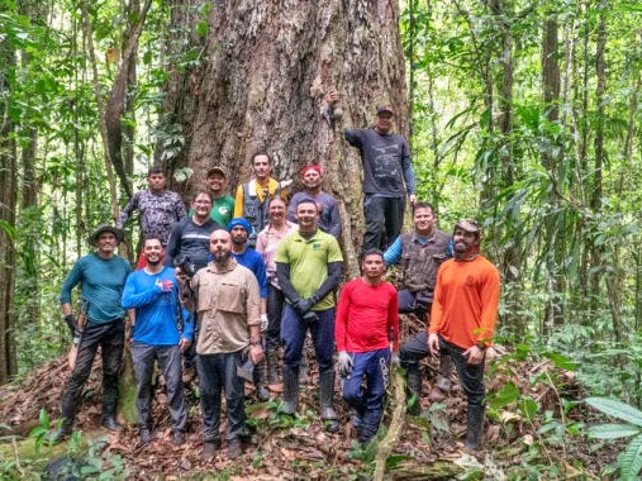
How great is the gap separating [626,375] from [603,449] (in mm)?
1001

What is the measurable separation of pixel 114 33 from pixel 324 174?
10.7 ft

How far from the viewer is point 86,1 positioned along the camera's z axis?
20.5 ft

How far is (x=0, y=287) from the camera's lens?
901 centimetres

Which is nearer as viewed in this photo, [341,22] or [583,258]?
[341,22]

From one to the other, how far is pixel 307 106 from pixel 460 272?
309 cm

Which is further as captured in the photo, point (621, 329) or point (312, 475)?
point (621, 329)

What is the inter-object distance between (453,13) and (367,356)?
8891mm

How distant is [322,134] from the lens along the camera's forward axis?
7251 millimetres

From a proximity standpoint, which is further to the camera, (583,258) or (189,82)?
(583,258)

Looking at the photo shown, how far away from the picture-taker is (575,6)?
24.7 ft

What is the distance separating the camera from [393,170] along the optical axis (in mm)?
6785

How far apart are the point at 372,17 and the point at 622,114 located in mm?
6124

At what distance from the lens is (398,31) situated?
25.9 ft

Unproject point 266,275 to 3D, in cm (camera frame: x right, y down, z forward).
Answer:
(-54, 34, 605)

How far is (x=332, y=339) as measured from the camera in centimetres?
572

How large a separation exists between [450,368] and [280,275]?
6.74ft

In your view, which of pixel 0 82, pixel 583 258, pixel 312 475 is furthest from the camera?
pixel 583 258

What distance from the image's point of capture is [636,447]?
278cm

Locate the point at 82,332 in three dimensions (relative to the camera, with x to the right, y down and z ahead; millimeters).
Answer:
(-2437, 941, 6131)

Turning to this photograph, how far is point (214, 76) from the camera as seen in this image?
759cm

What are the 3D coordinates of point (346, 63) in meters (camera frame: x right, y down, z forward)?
(0.30, -2.13, 7.41)

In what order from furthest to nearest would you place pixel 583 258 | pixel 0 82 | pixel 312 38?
pixel 583 258, pixel 312 38, pixel 0 82
